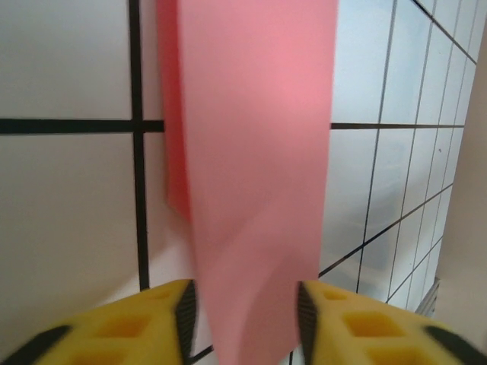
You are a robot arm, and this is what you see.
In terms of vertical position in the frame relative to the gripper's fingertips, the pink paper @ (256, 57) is further up.
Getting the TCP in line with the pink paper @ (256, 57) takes 0.4 centimeters to the right and 6.4 centimeters up.
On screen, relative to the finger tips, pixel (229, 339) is lower.
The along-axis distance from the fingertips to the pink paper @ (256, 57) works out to 6.2 centimeters.
